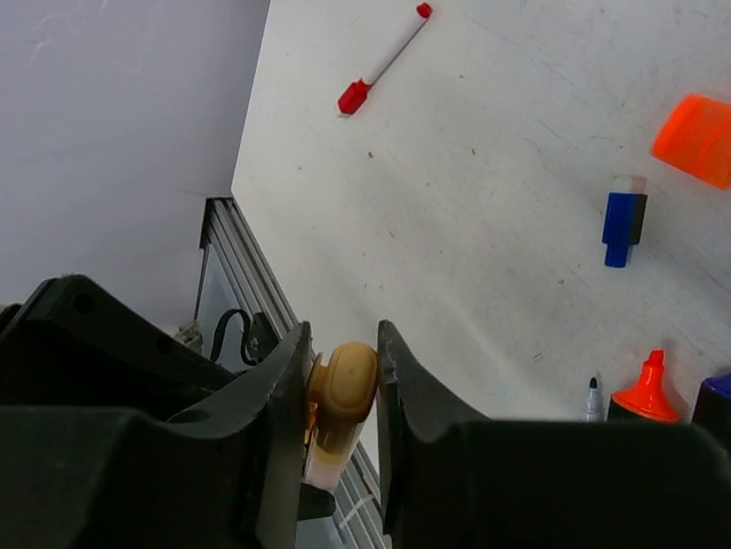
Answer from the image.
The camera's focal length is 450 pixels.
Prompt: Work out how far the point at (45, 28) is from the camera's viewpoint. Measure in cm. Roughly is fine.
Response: 44 centimetres.

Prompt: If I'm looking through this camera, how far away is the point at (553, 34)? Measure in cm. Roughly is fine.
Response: 22 centimetres.

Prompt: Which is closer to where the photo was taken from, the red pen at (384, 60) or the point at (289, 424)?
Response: The point at (289, 424).

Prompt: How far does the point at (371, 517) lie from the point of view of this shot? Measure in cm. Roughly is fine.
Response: 41 centimetres.

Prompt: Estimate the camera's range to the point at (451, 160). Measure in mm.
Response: 286 millimetres.

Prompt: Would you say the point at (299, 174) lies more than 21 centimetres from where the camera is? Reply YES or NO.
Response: YES.

